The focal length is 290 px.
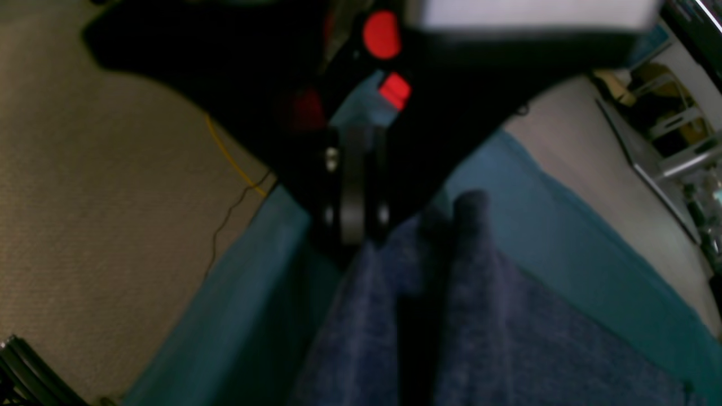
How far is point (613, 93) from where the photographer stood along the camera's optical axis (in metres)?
0.941

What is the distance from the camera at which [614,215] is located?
35.3cm

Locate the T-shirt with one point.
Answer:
(508, 338)

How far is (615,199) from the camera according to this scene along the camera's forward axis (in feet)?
1.290

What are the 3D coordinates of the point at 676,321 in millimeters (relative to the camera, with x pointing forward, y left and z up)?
(291, -316, -120)

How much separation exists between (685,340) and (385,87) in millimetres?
382

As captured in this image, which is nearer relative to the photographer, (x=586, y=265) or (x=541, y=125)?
(x=586, y=265)

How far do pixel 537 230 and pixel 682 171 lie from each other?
839 millimetres

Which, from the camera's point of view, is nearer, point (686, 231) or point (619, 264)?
point (619, 264)

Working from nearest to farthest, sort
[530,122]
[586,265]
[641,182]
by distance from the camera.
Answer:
[586,265] < [530,122] < [641,182]

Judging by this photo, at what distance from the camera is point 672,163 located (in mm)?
751

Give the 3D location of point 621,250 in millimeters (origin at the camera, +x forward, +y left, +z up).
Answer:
(294, -254, -47)

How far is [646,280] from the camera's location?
0.966ft

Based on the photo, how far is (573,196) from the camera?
0.966 ft

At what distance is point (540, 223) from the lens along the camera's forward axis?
0.235 metres

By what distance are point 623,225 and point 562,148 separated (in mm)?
111

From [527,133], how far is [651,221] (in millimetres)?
298

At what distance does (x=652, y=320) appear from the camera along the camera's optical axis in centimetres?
25.9
